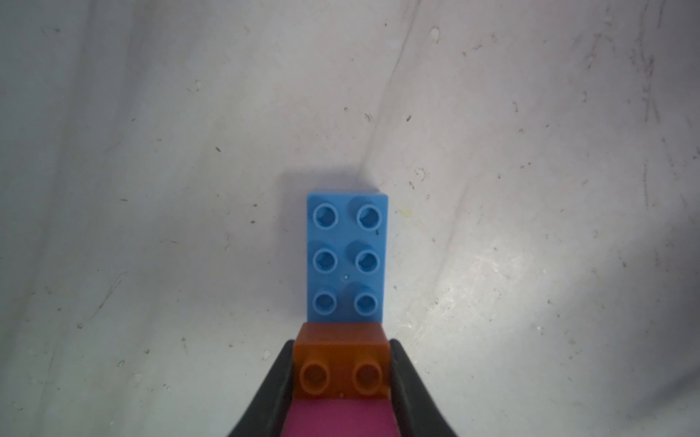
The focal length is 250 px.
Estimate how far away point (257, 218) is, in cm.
11.5
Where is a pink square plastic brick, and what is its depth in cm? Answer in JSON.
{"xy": [317, 417], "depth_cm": 7.2}
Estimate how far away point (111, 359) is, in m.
0.127
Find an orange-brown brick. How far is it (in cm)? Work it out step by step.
Position in the image: (341, 358)
Edge pixels: (292, 359), (389, 360)
Size in the image = sqrt((389 - 292)^2 + (360 - 359)^2) = 97 px
Physical size: about 3.1 cm
Depth = focal length * physical size / size in the image = 250 * 3.1 / 97 = 8.0 cm
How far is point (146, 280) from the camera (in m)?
0.120
